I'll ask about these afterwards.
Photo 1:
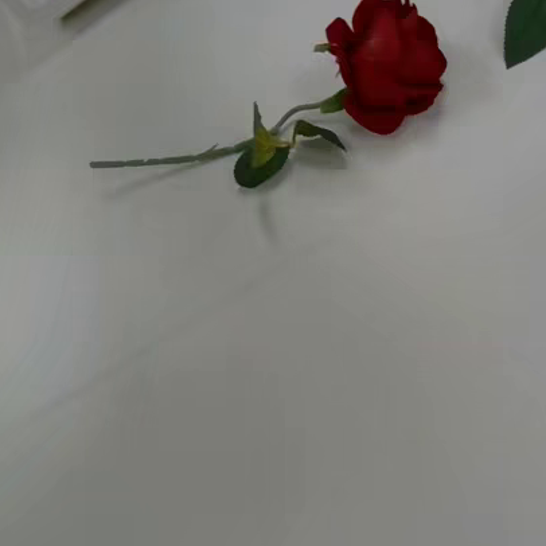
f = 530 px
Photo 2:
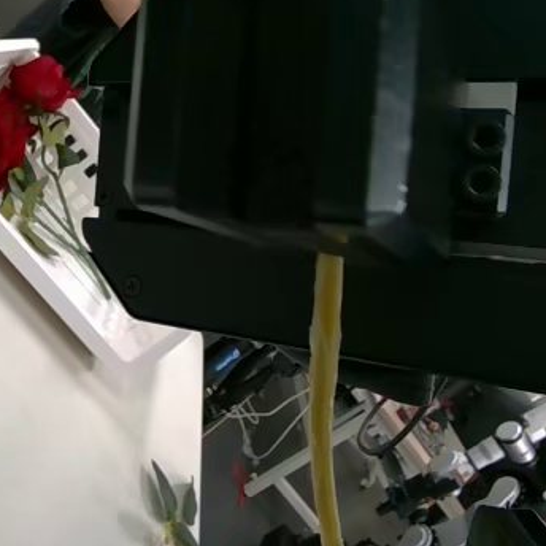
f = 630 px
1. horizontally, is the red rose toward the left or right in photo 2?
left
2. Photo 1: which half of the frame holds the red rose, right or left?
right
